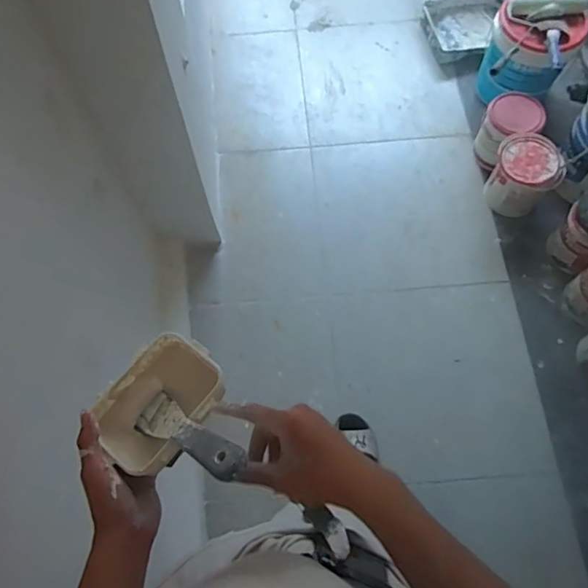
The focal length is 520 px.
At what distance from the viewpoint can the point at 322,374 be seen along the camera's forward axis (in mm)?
1615

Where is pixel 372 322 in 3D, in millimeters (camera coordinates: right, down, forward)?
(248, 91, 1659)

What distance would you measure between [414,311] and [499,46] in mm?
927

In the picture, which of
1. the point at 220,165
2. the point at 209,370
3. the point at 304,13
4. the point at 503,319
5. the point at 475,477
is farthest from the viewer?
the point at 304,13

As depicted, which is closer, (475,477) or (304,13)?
(475,477)

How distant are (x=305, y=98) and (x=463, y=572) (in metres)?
1.886

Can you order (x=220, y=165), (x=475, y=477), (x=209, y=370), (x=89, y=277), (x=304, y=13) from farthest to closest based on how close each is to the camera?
(x=304, y=13), (x=220, y=165), (x=475, y=477), (x=89, y=277), (x=209, y=370)

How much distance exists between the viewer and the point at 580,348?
1587mm

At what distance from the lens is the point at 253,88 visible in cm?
203.7

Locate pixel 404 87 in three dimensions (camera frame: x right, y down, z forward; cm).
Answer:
(42.4, -79.9, 204.4)

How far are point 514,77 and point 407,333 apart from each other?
1.048 m

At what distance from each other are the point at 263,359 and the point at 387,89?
117.2 centimetres

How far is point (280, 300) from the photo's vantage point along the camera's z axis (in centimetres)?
169.3

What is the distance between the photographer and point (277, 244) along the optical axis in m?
1.782

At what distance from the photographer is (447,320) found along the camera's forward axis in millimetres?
1616

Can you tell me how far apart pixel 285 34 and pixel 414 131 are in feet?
2.268

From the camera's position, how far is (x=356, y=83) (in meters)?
2.061

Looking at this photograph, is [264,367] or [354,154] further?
[354,154]

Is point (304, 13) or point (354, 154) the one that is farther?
point (304, 13)

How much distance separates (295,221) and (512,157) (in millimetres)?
719

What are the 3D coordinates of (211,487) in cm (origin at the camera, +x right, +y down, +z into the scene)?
(-23.1, 54.2, 145.3)

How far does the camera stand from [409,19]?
2.155 metres

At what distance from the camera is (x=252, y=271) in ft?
5.670
